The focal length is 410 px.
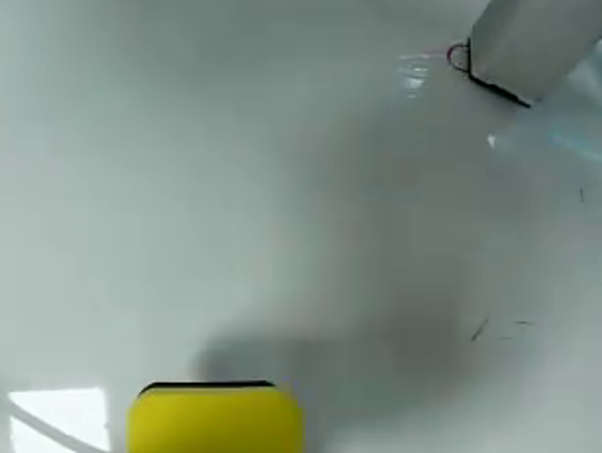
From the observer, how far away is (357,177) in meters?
0.20

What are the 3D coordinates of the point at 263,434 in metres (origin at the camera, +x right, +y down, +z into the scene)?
(-0.008, 0.051, 0.093)

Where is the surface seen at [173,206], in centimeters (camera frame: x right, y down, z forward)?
(-5.5, -1.0, 17.5)

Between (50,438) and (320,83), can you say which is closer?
(50,438)

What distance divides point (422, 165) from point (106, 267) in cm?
15.9

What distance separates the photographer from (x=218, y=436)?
9.0cm

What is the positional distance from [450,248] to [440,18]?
6.15 inches

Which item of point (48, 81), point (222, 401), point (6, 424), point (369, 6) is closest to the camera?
point (222, 401)

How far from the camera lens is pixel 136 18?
200mm

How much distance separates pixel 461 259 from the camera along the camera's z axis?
0.20m

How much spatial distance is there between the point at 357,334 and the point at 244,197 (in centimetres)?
7.8

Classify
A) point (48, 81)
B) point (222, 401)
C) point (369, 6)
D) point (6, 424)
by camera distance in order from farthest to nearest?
point (369, 6), point (48, 81), point (6, 424), point (222, 401)

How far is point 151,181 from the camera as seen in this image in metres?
0.18

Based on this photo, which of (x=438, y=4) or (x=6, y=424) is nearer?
(x=6, y=424)

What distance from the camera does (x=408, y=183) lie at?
0.20 metres

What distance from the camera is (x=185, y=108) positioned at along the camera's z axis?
0.619 ft

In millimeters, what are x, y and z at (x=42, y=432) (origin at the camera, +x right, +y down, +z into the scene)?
(-112, 87, 138)

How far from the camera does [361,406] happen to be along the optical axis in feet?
0.56

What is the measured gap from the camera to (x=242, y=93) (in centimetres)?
19.6

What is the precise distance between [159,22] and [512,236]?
0.721 ft

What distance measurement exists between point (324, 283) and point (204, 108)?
0.10m

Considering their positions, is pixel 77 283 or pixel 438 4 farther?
pixel 438 4

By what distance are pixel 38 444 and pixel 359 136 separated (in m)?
0.21
